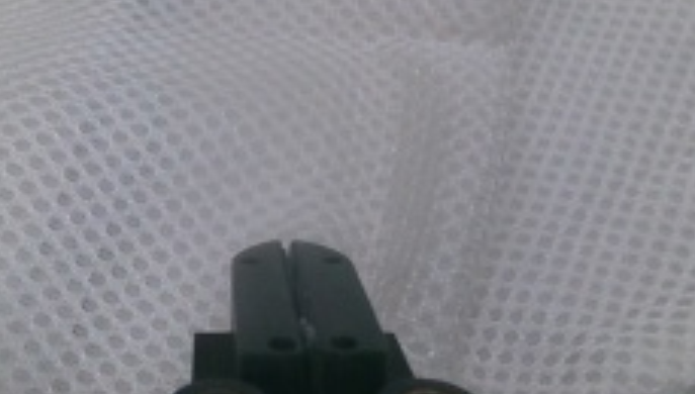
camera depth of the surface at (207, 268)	112 mm.
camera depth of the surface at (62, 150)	124 mm.
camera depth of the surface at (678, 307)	105 mm.
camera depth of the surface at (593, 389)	98 mm.
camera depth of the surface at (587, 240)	113 mm.
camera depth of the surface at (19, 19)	156 mm.
